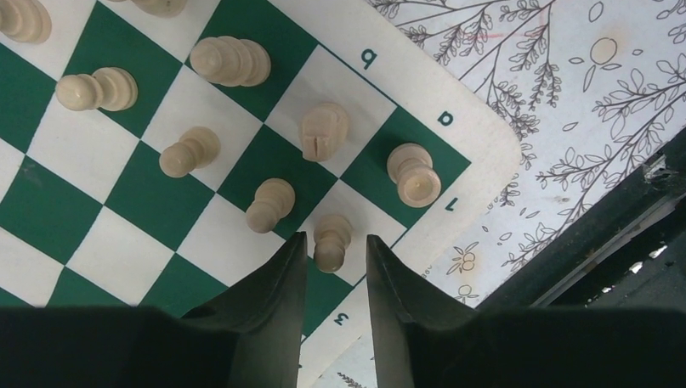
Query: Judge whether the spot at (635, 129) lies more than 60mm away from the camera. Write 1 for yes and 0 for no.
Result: 1
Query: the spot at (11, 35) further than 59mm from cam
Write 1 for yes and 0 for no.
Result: 1
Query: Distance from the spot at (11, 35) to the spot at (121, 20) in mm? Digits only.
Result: 37
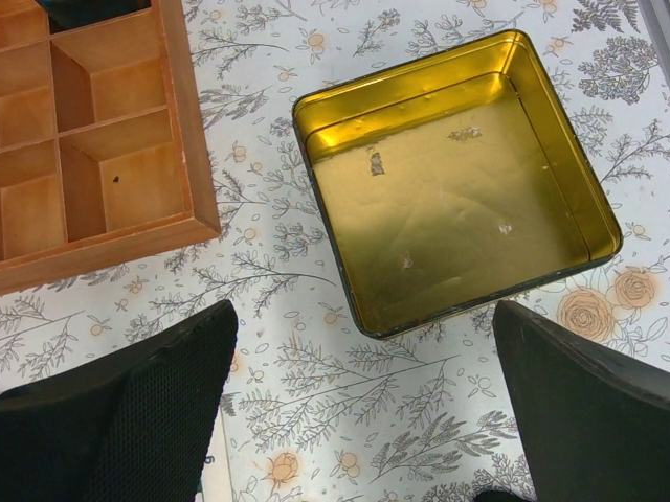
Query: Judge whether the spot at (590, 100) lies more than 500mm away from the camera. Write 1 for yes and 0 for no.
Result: 0
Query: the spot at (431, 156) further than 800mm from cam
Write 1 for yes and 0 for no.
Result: 0
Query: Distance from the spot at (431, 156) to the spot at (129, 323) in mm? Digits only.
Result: 258
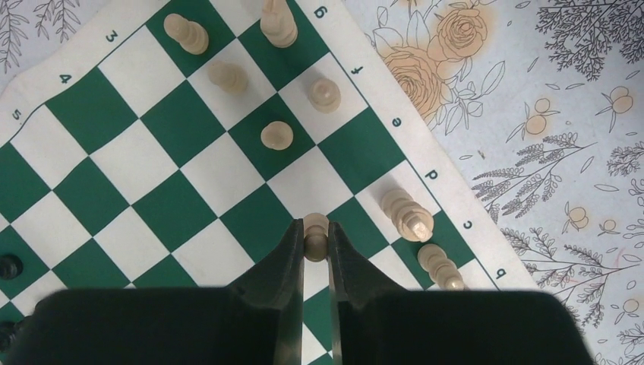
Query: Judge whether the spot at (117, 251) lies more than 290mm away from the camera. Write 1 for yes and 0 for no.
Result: 0
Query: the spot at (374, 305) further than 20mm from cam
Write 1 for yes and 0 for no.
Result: 1
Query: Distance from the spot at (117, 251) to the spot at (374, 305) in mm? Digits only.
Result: 218
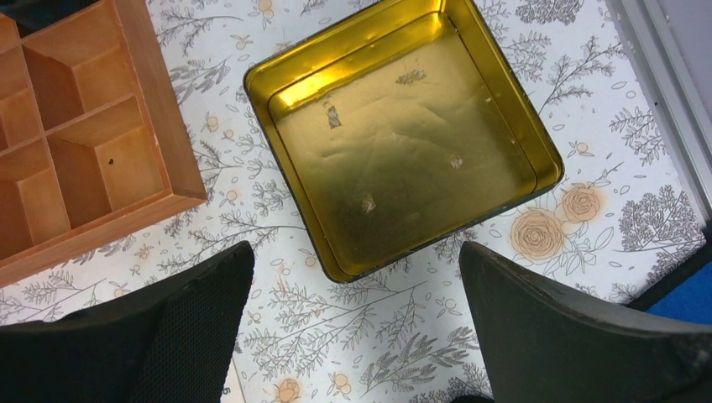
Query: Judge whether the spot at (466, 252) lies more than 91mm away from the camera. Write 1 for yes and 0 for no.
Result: 1
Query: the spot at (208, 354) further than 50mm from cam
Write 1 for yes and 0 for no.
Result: 1
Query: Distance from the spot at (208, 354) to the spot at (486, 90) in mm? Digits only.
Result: 269
